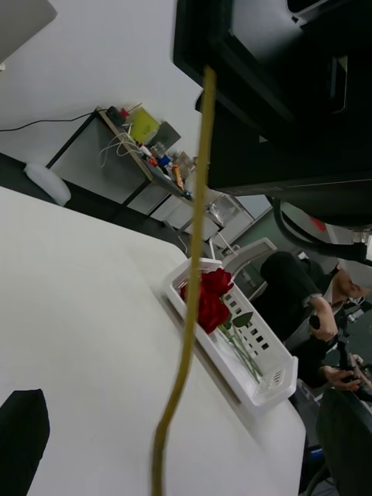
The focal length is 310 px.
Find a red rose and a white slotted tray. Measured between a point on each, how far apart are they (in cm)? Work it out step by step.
Red rose: at (220, 283), depth ≈ 80.0 cm
White slotted tray: at (279, 370), depth ≈ 79.9 cm
Gap in the image plane ≈ 28.0 cm
Depth gap = 80.0 - 79.9 = 0.1 cm
Total distance = √(gap in the image plane² + depth gap²) = √(28.0² + 0.1²) = 28.0 cm
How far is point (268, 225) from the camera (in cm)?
563.4
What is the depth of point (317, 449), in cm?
95.2
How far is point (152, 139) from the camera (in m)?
2.63
